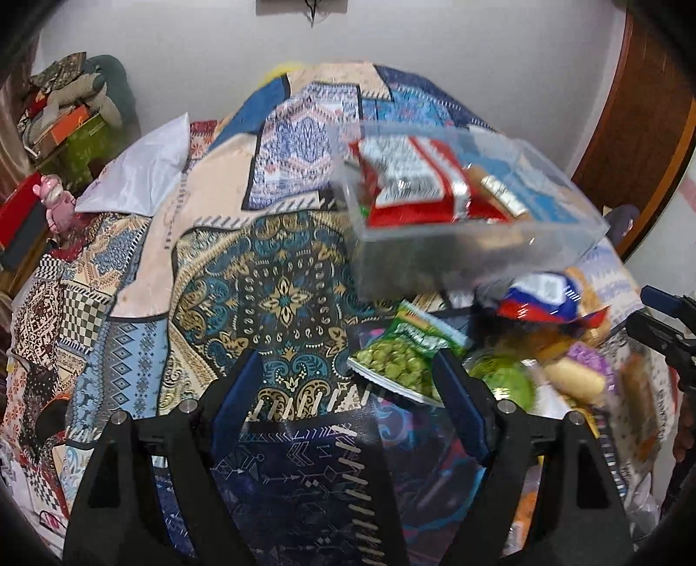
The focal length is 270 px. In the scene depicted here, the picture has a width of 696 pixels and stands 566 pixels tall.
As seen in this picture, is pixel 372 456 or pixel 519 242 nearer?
pixel 372 456

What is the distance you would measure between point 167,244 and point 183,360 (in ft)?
0.480

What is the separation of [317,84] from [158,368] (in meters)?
0.500

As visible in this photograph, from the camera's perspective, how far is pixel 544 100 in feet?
3.499

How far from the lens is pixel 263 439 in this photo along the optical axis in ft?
0.438

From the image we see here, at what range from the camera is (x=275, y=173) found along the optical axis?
0.313 metres

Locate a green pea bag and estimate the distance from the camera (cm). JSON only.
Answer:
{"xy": [403, 357], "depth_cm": 13.7}

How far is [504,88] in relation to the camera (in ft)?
3.463

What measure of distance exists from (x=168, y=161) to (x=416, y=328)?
2.500 feet

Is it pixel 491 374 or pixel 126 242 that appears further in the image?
pixel 126 242

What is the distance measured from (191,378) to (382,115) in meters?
0.481

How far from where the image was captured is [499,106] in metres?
1.166

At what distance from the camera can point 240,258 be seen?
0.211 m

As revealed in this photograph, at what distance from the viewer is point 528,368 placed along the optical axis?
0.395 feet

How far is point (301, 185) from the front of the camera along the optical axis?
0.968 feet

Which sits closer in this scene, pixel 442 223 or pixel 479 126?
pixel 442 223

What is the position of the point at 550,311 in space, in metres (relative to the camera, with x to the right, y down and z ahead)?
(0.096, 0.014, 0.100)

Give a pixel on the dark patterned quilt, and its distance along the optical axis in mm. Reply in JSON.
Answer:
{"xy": [279, 300], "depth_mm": 195}

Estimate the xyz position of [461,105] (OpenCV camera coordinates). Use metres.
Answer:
(0.283, -0.440, 0.519)
